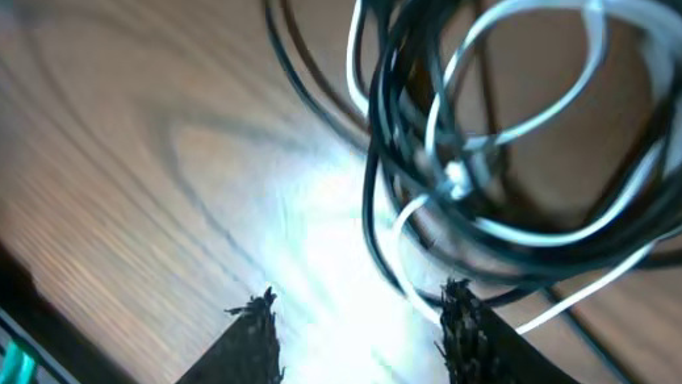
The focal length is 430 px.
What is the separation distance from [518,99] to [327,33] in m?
0.088

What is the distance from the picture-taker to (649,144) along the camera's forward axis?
15.5cm

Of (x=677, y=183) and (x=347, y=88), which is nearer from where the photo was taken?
(x=677, y=183)

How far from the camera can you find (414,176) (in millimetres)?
189

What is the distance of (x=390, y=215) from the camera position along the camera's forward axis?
0.644 ft

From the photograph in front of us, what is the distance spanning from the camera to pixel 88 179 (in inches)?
10.28

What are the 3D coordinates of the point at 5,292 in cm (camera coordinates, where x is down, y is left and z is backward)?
(6.8, 22.7, -29.1)

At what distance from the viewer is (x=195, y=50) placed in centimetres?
21.8

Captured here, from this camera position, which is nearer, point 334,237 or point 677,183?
point 677,183

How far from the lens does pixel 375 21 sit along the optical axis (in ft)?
0.600

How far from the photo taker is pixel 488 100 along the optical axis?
0.566ft

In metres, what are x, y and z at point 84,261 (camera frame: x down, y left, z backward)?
(0.044, 0.164, -0.275)

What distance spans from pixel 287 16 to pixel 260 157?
0.225 ft

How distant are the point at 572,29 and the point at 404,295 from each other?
131 mm

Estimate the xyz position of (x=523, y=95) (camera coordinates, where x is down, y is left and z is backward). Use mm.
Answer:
(-38, -73, -168)

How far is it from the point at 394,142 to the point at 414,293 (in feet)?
0.232

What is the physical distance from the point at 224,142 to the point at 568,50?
6.40 inches

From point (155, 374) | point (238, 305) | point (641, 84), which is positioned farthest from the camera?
point (155, 374)

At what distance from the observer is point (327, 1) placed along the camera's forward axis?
0.619ft

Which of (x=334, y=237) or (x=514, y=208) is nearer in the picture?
(x=514, y=208)

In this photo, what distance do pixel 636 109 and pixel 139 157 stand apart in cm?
24.2

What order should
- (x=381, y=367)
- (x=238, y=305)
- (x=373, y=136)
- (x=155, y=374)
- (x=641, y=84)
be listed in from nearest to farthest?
(x=641, y=84)
(x=373, y=136)
(x=381, y=367)
(x=238, y=305)
(x=155, y=374)

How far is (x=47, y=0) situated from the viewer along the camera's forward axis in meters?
0.248
